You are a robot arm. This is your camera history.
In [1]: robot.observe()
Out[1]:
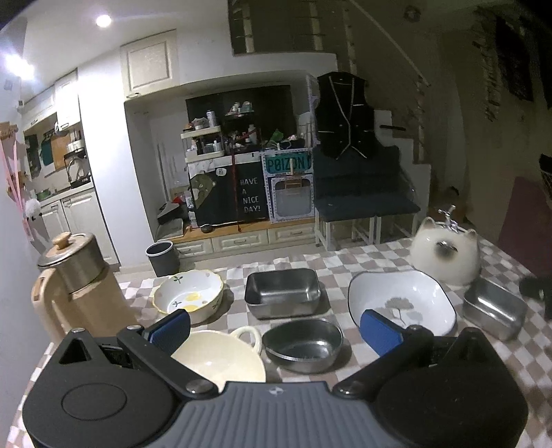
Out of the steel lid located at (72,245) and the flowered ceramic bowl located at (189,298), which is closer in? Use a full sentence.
Out of the steel lid located at (72,245) and the flowered ceramic bowl located at (189,298), closest to the camera is the steel lid.
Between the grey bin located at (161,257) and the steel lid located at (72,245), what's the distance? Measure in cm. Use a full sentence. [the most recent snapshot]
The straight-line distance between the grey bin located at (161,257) and the steel lid located at (72,245) is 167.6 centimetres.
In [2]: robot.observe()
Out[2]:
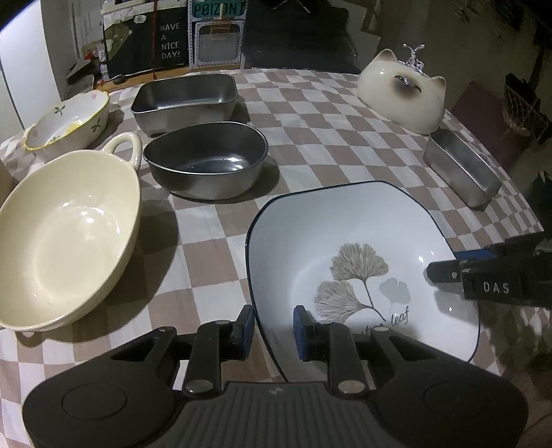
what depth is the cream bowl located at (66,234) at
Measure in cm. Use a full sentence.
In this image, the depth of the cream bowl located at (66,234) is roughly 19.8 centimetres.
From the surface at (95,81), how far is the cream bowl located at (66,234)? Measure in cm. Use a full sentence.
A straight line from the surface at (95,81) to the cream bowl located at (66,234) would be 207.3 centimetres long.
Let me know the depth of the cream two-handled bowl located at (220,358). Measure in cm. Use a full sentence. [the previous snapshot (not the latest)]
From where the picture was taken, the cream two-handled bowl located at (220,358) is about 36.4 centimetres away.
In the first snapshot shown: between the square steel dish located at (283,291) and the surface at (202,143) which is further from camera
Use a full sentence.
Looking at the square steel dish located at (283,291) and the surface at (202,143), the one further back is the surface at (202,143).
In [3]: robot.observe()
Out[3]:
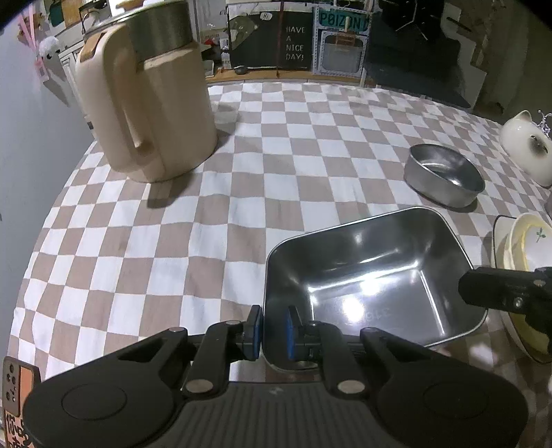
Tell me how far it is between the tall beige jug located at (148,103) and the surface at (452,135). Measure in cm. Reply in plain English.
Straight-line distance, the tall beige jug located at (148,103) to the surface at (452,135): 49.8 centimetres.
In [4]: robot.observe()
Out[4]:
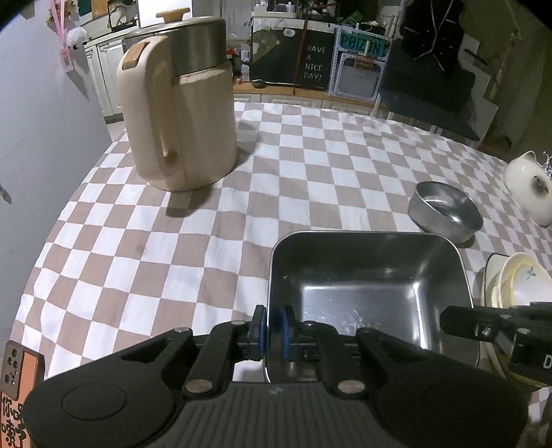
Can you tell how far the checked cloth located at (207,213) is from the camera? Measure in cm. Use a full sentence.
The z-distance from the camera to the checked cloth located at (207,213) is 29.7 centimetres.
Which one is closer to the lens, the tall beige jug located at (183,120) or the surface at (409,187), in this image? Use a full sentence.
Looking at the tall beige jug located at (183,120) and the surface at (409,187), the camera sits closer to the tall beige jug located at (183,120).
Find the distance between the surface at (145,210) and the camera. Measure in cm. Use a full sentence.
Measured from the camera, the surface at (145,210) is 29.5 centimetres away.
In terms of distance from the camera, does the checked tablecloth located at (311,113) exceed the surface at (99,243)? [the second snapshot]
Yes.
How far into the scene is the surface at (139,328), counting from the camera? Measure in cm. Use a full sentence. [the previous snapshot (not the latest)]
The estimated depth of the surface at (139,328) from the camera is 19.8 centimetres.
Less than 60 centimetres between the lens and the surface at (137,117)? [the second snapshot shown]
Yes.
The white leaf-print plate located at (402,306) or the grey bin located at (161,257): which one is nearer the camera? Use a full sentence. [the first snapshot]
Of the white leaf-print plate located at (402,306) and the grey bin located at (161,257), the camera is closer to the white leaf-print plate.
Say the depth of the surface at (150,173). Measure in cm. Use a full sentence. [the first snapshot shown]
The surface at (150,173) is at a depth of 205.9 centimetres.
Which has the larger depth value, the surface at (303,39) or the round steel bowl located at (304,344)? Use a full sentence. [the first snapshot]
Between the surface at (303,39) and the round steel bowl located at (304,344), the more distant from the lens is the surface at (303,39).
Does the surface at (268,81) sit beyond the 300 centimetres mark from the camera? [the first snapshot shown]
No.
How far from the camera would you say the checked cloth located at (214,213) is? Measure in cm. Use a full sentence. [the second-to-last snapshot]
The checked cloth located at (214,213) lies at roughly 26.3 centimetres from the camera.
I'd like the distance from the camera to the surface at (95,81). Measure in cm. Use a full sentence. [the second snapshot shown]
Seen from the camera, the surface at (95,81) lies at a depth of 129.8 centimetres.
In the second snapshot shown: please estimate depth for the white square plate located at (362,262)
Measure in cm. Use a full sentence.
Measured from the camera, the white square plate located at (362,262) is 22.0 centimetres away.
